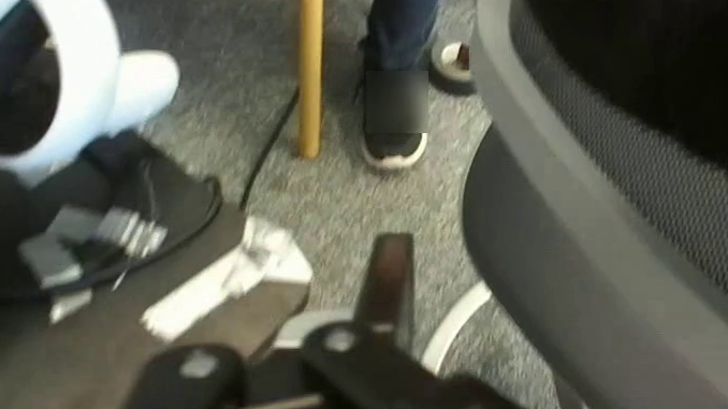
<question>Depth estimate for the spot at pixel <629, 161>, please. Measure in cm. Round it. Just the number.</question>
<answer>32</answer>
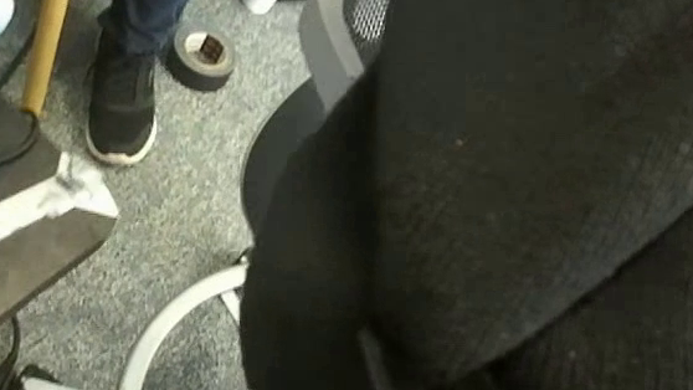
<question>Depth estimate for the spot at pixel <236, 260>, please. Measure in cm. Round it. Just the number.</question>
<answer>151</answer>
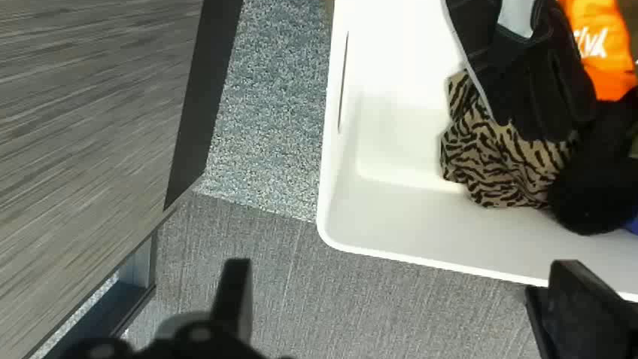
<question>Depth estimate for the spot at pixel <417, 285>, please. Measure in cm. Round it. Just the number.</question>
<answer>152</answer>
